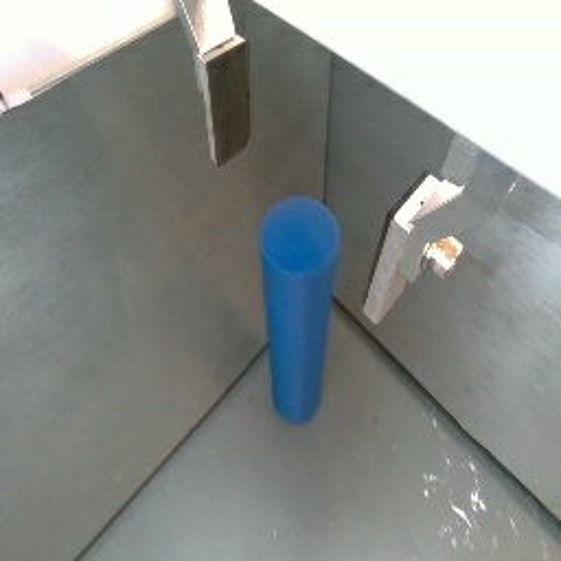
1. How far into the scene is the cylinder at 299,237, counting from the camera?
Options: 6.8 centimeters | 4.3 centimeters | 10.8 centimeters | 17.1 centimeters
17.1 centimeters
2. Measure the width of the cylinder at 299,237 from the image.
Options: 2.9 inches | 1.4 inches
1.4 inches
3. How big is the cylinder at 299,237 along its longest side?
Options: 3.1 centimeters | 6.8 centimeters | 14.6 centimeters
14.6 centimeters
